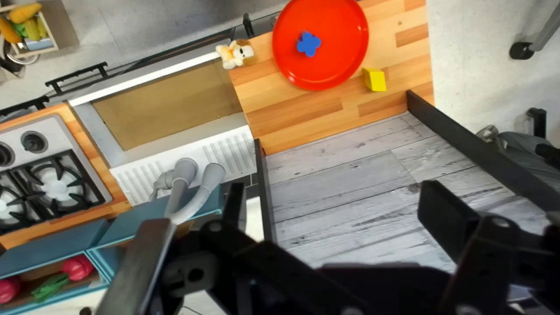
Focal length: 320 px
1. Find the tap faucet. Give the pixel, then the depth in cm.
x=176, y=192, 59.3 cm
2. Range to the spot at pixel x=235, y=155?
70.1 cm from the camera.
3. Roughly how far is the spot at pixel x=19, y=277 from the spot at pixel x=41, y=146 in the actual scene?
About 32.4 cm, straight-line.
